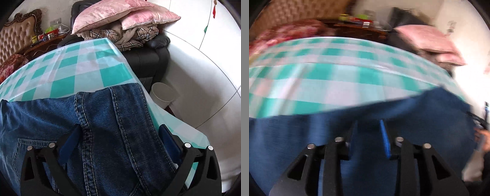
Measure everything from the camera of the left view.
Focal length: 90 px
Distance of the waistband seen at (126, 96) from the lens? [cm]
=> I'd say 10.4 centimetres.
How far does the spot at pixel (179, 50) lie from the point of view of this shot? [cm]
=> Roughly 58.3 centimetres.
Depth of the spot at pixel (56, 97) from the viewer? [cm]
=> About 14.2 centimetres from the camera.
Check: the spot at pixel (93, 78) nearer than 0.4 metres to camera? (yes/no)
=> yes
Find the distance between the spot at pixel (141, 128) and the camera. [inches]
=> I'd estimate 3.5 inches.
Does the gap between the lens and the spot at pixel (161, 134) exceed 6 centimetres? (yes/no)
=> yes
